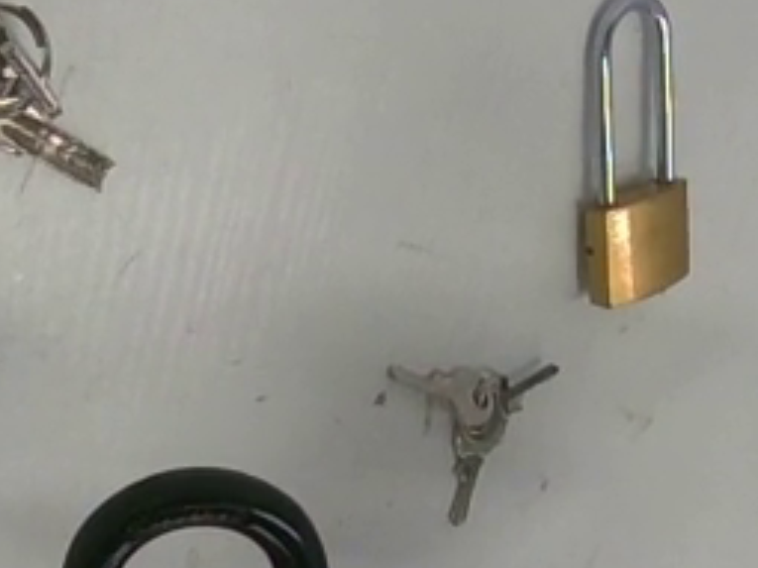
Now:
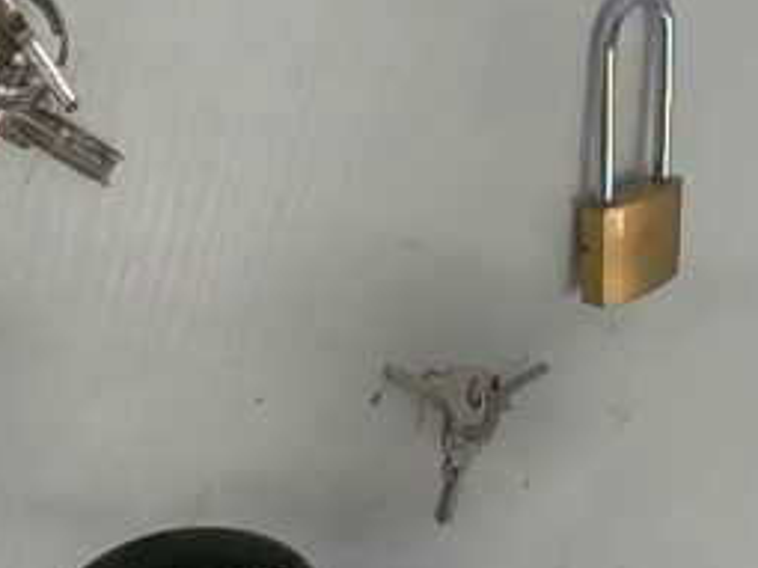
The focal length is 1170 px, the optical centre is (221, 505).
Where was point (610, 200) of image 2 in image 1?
[613, 202]
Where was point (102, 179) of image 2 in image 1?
[95, 185]
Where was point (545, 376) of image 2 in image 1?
[555, 377]
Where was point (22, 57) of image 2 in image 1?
[11, 71]
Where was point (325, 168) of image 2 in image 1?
[317, 173]
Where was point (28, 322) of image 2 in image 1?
[27, 321]
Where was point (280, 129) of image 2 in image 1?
[270, 136]
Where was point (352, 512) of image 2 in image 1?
[361, 512]
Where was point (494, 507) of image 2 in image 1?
[511, 509]
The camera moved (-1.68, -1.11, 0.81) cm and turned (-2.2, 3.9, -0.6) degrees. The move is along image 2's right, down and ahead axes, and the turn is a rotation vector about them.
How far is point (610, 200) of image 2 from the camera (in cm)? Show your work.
In image 1: (613, 202)
Lens distortion: small
Corrected for the turn = (613, 202) rotated by (2.2, -3.9, 0.6) degrees = (533, 164)
Parallax in x = 533 - 610 = -77 px
Pixels from centre = 533 - 221 = 312 px
Depth = (focal length * move right - pixels from centre * move ahead) / parallax = (1170 * (-1.68) - 312 * 0.81) / (-77) = (-1965.6 - 252.72) / (-77) = -2218.32 / (-77) = 28.8 cm
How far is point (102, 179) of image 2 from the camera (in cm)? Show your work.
In image 1: (95, 185)
Lens distortion: small
Corrected for the turn = (95, 185) rotated by (2.2, -3.9, 0.6) degrees = (15, 131)
Parallax in x = 15 - 102 = -87 px
Pixels from centre = 15 - 221 = -206 px
Depth = (focal length * move right - pixels from centre * move ahead) / parallax = (1170 * (-1.68) - (-206) * 0.81) / (-87) = (-1965.6 - (-166.86)) / (-87) = -1798.74 / (-87) = 20.7 cm
